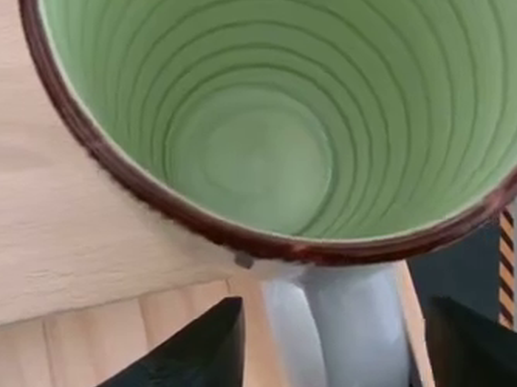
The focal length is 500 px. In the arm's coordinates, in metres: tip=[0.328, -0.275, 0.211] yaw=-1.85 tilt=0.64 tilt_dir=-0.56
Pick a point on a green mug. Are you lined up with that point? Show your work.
Green mug: at (297, 87)
Going straight down, the gripper lands at: (341, 313)
Error right in the picture ≈ -0.007 m
Error up in the picture ≈ 0.060 m
Picture right, in the arm's axes = (cos(yaw), sin(yaw)) = (cos(-1.85), sin(-1.85)) = (-0.276, -0.961)
Picture up, in the arm's axes = (-sin(yaw), cos(yaw)) = (0.961, -0.276)
Move = error right * picture right + error up * picture up = -0.007 * (-0.276, -0.961) + 0.060 * (0.961, -0.276) = (0.060, -0.010) m
Target = tip + move = (0.328, -0.275) + (0.060, -0.010) = (0.388, -0.285) m
Distance to move = sqrt(0.060^2 + (-0.010)^2) = 0.061 m
Lined up (within 0.02 m)? 0.061 >= 0.02, so no
